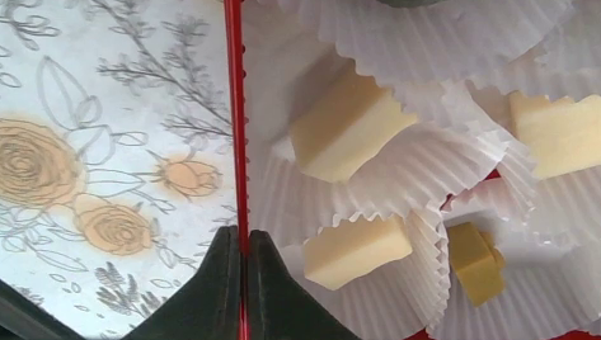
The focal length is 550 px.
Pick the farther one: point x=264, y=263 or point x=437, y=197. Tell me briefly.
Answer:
The farther one is point x=437, y=197.
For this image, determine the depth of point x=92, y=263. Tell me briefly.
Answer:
The camera is 0.210m from point x=92, y=263.
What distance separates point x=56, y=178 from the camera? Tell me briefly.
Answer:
Approximately 0.181m.
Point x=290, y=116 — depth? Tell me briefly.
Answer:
Somewhere near 0.158m.
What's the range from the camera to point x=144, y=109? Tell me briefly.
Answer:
I'd estimate 0.165m.
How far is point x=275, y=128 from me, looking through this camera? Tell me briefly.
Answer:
That's 0.160m.
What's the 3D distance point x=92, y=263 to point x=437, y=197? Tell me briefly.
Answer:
approx 0.135m
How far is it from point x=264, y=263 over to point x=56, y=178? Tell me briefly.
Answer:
Estimated: 0.103m.
